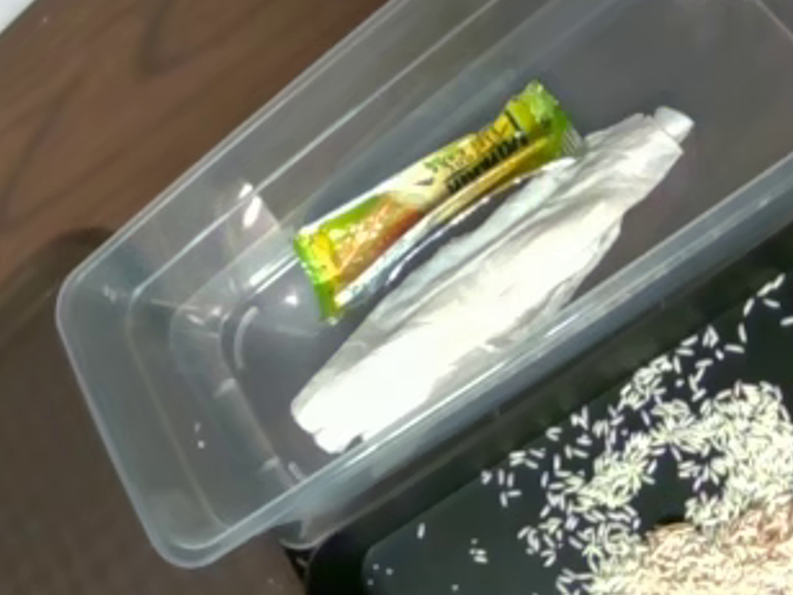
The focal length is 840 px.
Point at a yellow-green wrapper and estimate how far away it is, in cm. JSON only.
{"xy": [493, 155], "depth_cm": 35.7}
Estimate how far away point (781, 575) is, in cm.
31.5
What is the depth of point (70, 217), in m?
0.469
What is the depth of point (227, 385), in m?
0.412
